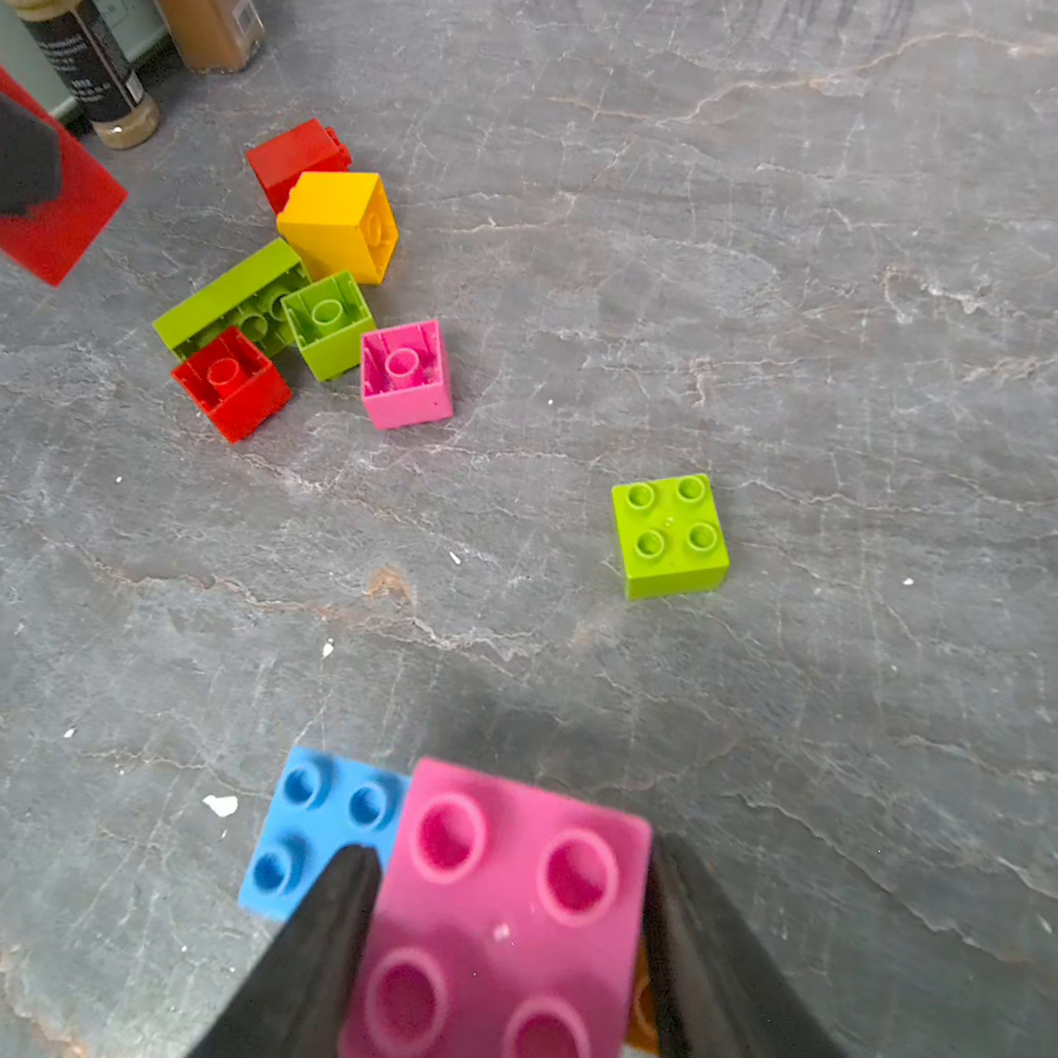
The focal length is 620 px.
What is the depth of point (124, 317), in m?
0.307
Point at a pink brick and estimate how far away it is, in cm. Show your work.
Position in the image: (494, 982)
Opposite edges: (374, 907), (633, 976)
Apparent span = √((633 − 374)² + (976 − 907)²) = 268 px
True span ≈ 3.1 cm
Depth = focal length × true span ÷ apparent span = 620 × 3.1 ÷ 268 = 7.2 cm
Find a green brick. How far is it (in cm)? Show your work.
Position in the image: (668, 521)
Opposite edges: (619, 543), (719, 530)
Apparent span = √((719 − 619)² + (543 − 530)²) = 101 px
True span ≈ 3.1 cm
Depth = focal length × true span ÷ apparent span = 620 × 3.1 ÷ 101 = 19.0 cm
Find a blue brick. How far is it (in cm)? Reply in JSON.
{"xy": [339, 800], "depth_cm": 11.5}
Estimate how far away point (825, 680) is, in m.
0.192
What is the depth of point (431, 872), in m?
0.074
